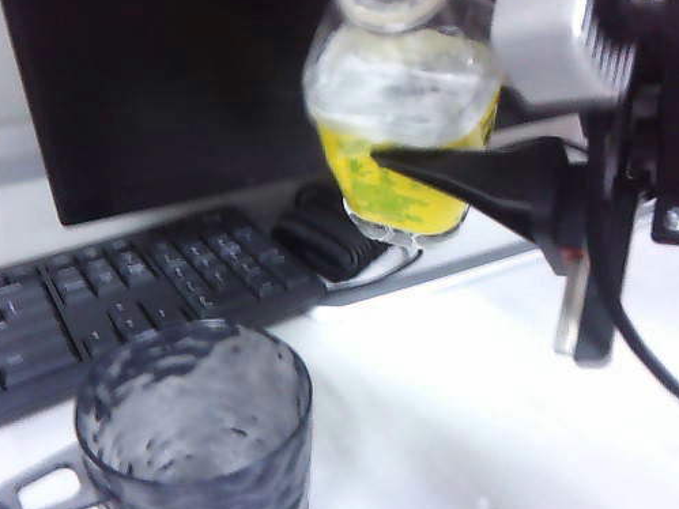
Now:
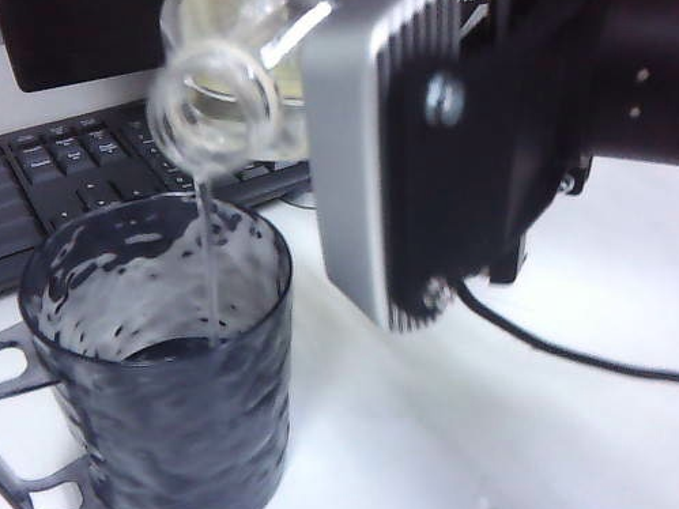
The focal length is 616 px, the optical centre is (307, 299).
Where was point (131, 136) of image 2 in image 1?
[157, 257]
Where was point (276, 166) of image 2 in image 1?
[288, 280]
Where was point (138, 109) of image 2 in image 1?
[165, 232]
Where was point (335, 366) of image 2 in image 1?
[349, 470]
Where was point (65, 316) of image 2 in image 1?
[106, 434]
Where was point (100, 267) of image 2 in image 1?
[137, 387]
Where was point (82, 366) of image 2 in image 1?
[130, 486]
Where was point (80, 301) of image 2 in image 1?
[119, 419]
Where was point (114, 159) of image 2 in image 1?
[142, 280]
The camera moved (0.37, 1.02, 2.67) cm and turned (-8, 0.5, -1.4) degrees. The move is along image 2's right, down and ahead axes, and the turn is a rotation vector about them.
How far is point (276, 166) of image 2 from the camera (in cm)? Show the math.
Same point in image 1: (288, 280)
Lens distortion: small
With the camera's turn undone = (288, 280) rotated by (8, -0.5, 1.4) degrees = (284, 192)
Disparity in y = 192 − 166 = 26 px
Pixels from centre = 192 − 299 = -107 px
Depth = (focal length × move down − pixels from centre × move ahead) / disparity = (616 × 1.02 − (-107) × 2.67) / 26 = (628.32 − (-285.69)) / 26 = 914.01 / 26 = 35.2 cm
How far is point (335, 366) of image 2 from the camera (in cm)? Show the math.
Same point in image 1: (349, 470)
Lens distortion: small
With the camera's turn undone = (349, 470) rotated by (8, -0.5, 1.4) degrees = (339, 381)
Disparity in y = 381 − 366 = 15 px
Pixels from centre = 381 − 299 = 82 px
Depth = (focal length × move down − pixels from centre × move ahead) / disparity = (616 × 1.02 − 82 × 2.67) / 15 = (628.32 − 218.94) / 15 = 409.38 / 15 = 27.3 cm
